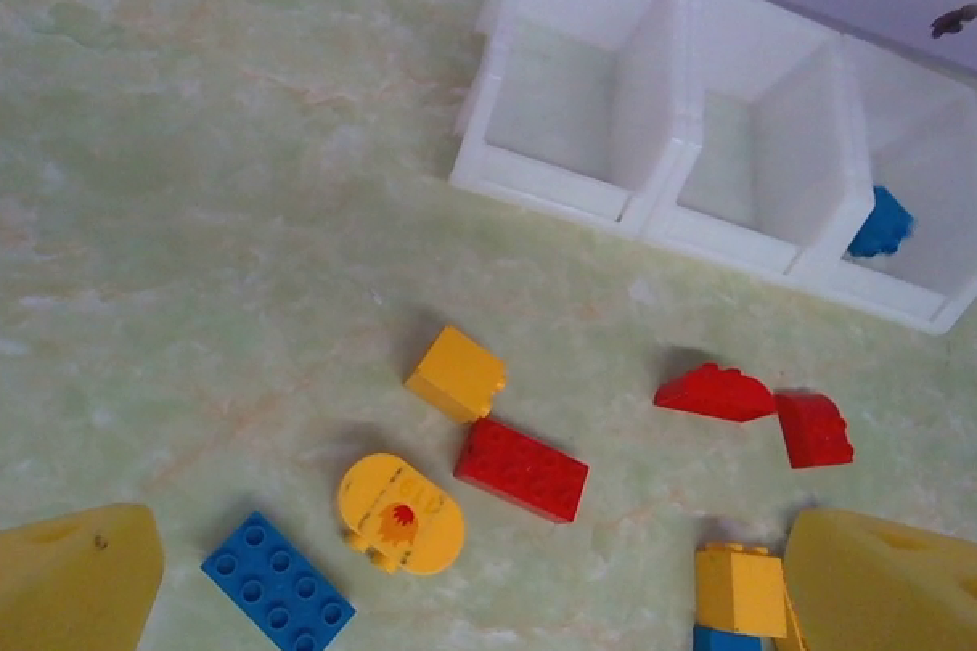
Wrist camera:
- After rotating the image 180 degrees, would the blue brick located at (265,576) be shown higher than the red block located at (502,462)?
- yes
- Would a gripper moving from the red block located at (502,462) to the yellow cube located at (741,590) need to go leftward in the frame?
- no
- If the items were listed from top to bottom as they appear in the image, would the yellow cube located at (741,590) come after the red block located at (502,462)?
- yes
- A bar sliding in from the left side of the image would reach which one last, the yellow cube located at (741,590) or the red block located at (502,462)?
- the yellow cube
